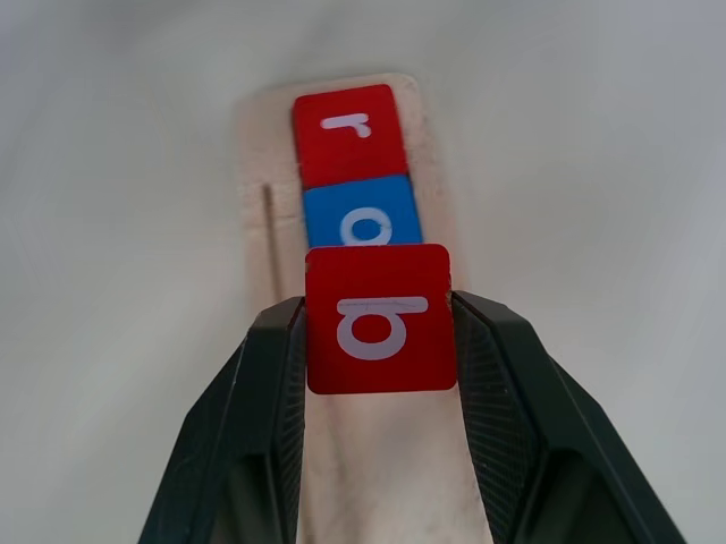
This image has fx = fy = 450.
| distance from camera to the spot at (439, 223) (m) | 0.14 |
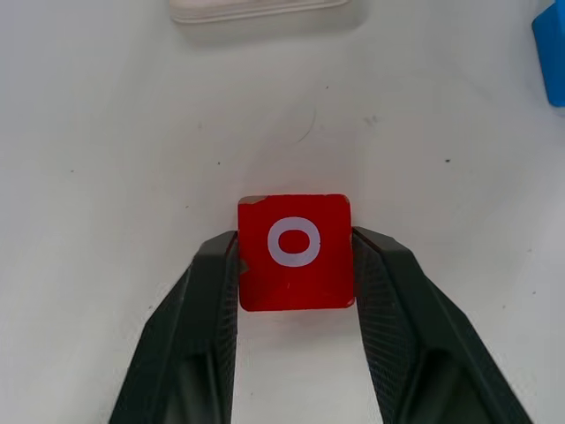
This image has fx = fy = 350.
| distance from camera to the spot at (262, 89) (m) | 0.11 |
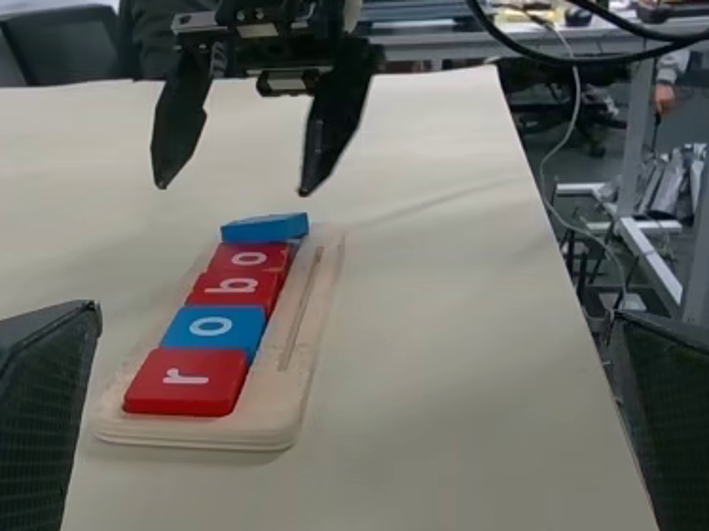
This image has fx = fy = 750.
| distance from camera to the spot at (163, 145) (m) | 0.33 |
